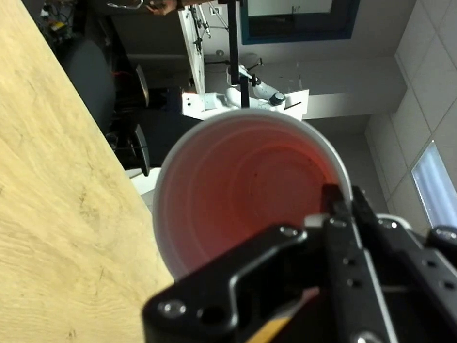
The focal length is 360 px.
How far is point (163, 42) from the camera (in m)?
3.092
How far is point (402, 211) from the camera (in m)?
4.672
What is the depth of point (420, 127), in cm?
408.7
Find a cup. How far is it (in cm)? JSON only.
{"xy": [252, 163], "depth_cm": 21.8}
